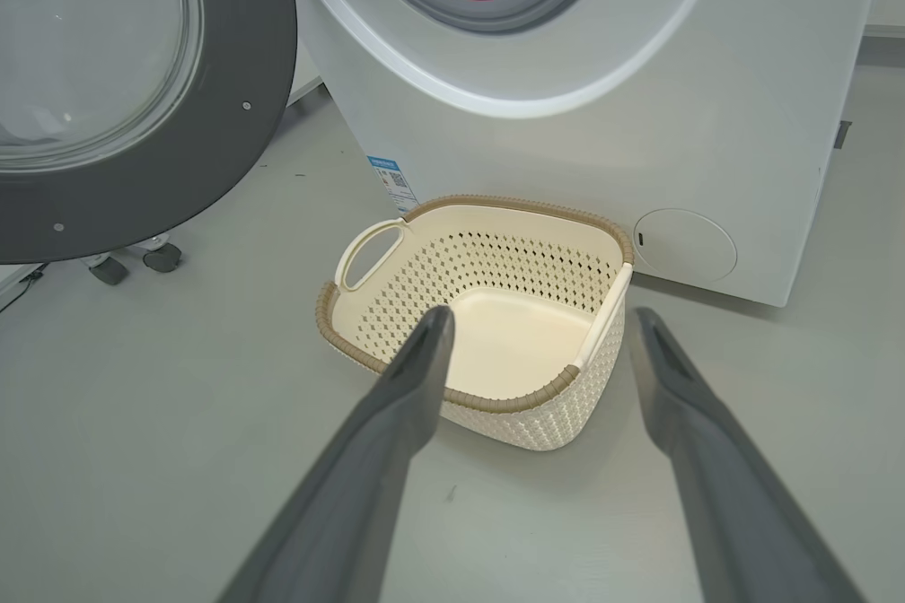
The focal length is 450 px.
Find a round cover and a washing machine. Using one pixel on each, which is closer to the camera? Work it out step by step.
Round cover: at (685, 243), depth ~ 43.4 cm
Washing machine: at (621, 135), depth ~ 38.0 cm
Comparison: 38.0 < 43.4
Closer to the camera: washing machine
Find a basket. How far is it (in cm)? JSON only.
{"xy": [505, 263], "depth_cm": 53.2}
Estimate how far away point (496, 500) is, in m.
0.391
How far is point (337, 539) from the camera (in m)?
0.054
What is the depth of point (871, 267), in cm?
47.1
